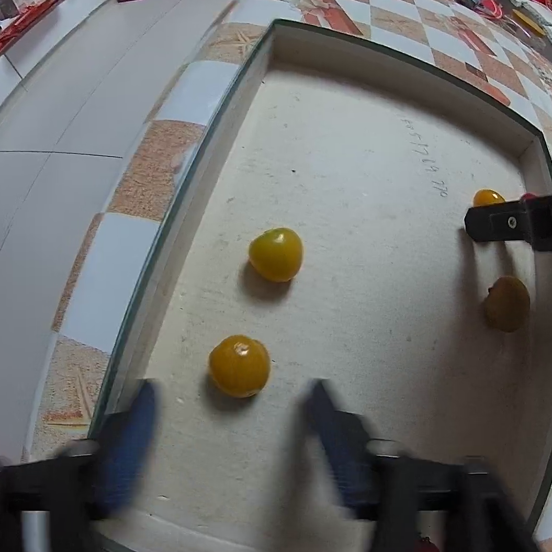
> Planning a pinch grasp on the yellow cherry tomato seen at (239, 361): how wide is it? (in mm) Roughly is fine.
22
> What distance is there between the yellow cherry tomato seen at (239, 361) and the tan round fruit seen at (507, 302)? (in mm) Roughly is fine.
128
